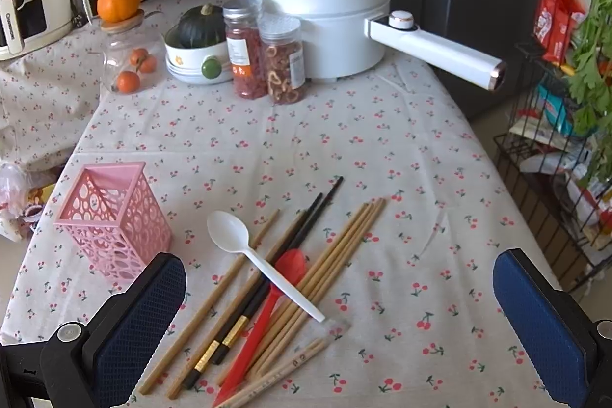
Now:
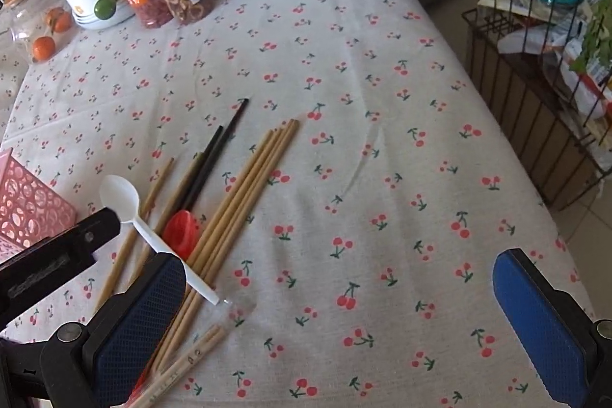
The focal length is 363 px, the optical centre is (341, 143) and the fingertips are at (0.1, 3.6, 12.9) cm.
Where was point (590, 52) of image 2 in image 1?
[592, 173]
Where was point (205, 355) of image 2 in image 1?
[307, 361]
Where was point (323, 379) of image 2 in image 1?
[405, 378]
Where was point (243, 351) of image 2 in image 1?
[340, 359]
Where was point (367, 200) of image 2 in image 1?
[436, 260]
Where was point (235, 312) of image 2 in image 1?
[335, 329]
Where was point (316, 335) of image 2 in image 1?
[400, 347]
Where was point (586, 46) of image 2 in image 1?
[590, 169]
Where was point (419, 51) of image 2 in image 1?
[471, 163]
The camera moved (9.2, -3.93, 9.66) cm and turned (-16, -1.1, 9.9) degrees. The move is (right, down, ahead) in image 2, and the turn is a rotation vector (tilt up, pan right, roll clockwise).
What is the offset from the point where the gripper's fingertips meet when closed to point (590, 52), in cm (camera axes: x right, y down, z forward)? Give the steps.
Match in image 1: (592, 173)
Lens distortion: too large to triangulate
Depth by eye ≈ 23.7 cm
Right of the camera ≈ 20.1 cm
Down from the camera ≈ -7.4 cm
Offset = (right, down, depth) - fingertips = (20.1, -7.4, 23.7) - (0.1, 3.6, 12.9) = (20.0, -11.0, 10.8) cm
Between the fingers? no
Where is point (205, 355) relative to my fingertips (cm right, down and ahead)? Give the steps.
Match in image 1: (307, 361)
Lens distortion: too large to triangulate
Depth by eye ≈ 20.1 cm
Right of the camera ≈ -9.1 cm
Down from the camera ≈ 14.3 cm
Offset = (right, down, depth) - fingertips = (-9.1, 14.3, 20.1) - (0.1, 3.6, 12.9) = (-9.2, 10.7, 7.2) cm
Between the fingers? no
